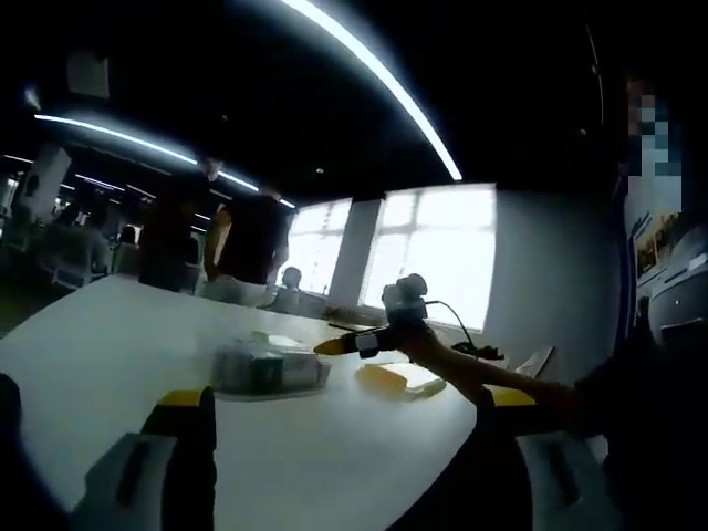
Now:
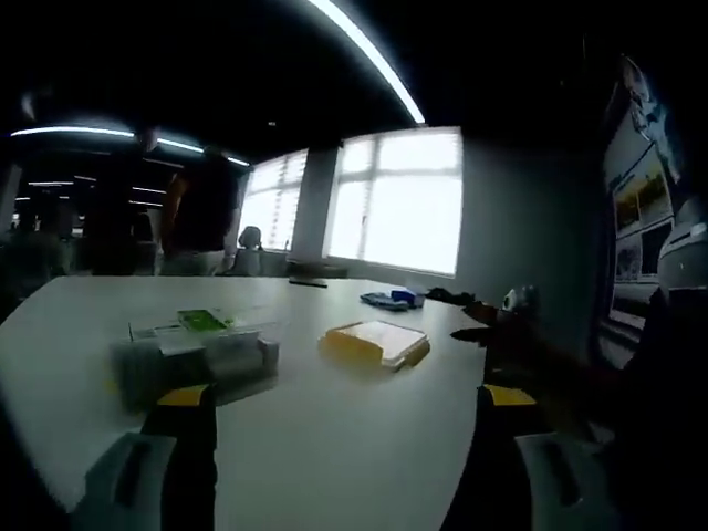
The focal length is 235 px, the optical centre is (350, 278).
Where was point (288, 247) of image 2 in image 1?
[326, 292]
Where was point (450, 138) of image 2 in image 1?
[486, 195]
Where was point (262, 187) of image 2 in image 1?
[306, 230]
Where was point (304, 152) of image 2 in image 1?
[348, 200]
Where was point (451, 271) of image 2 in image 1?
[480, 326]
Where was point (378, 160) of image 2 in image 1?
[418, 215]
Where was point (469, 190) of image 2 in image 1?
[501, 244]
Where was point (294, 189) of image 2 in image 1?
[337, 236]
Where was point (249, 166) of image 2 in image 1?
[295, 208]
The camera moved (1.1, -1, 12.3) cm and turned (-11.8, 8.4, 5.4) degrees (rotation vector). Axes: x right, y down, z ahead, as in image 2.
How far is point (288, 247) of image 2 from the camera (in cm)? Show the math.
Match in image 1: (326, 292)
Lens distortion: small
Without the rotation = (326, 292) rotated by (11.8, -8.4, -5.4) degrees = (289, 247)
Parallax in x = 289 - 288 = 1 px, too small to triangulate
Estimated depth: about 361.8 cm
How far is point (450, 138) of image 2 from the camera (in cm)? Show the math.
Match in image 1: (486, 195)
Lens distortion: too large to triangulate
Estimated depth: about 224.3 cm
